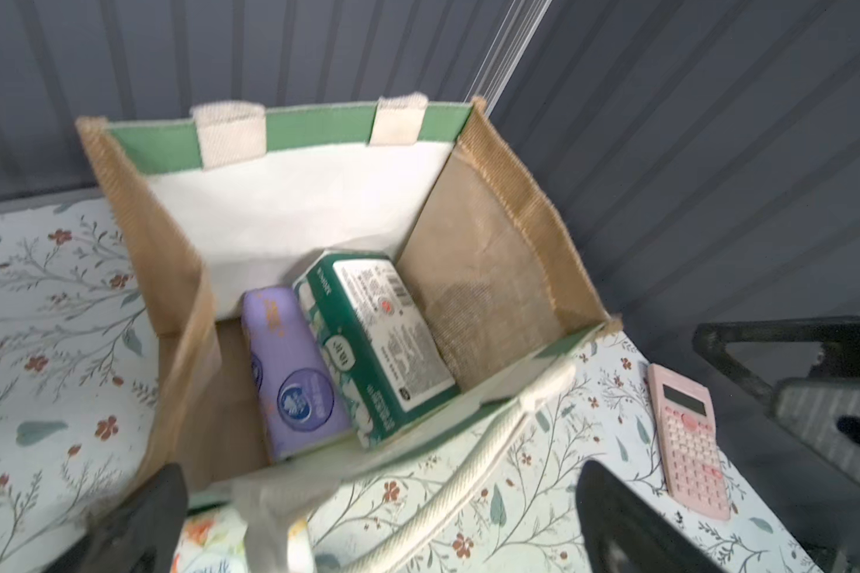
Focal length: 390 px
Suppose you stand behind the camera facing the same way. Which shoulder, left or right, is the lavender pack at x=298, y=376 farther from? Right
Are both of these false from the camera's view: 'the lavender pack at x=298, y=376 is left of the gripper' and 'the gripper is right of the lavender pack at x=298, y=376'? No
